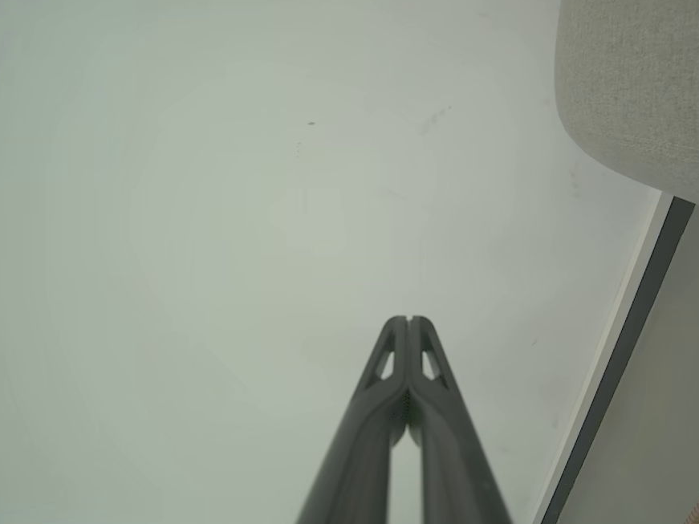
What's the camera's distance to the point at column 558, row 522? 83.3 cm
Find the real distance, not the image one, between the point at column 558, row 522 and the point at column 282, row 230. 95.5 cm
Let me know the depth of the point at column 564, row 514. 81.6 cm
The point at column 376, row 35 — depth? 51.5 cm
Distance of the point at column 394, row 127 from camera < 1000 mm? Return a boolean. true
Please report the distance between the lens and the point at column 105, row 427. 80.3 cm
